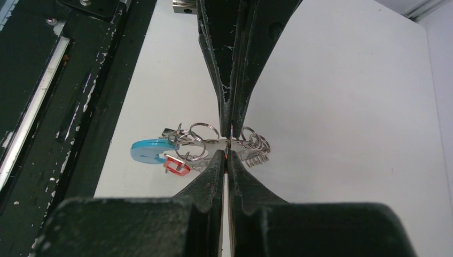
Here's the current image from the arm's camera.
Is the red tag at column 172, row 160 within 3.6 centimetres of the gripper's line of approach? No.
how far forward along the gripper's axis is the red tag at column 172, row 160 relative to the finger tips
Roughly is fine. Around 2 centimetres to go.
